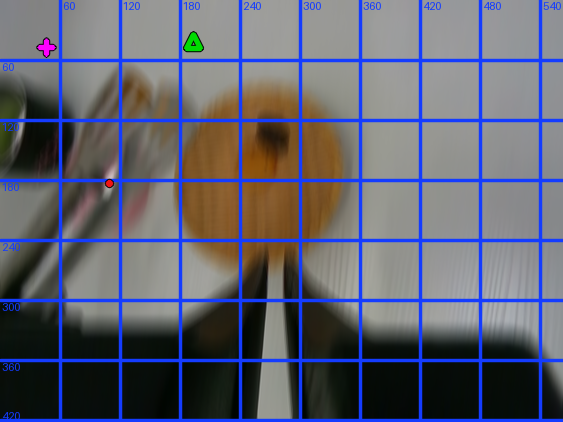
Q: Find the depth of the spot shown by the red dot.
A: 22.9 centimeters
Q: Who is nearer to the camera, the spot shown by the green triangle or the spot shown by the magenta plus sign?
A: the spot shown by the green triangle
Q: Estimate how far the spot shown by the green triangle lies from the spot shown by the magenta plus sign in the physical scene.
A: 25.8 centimeters
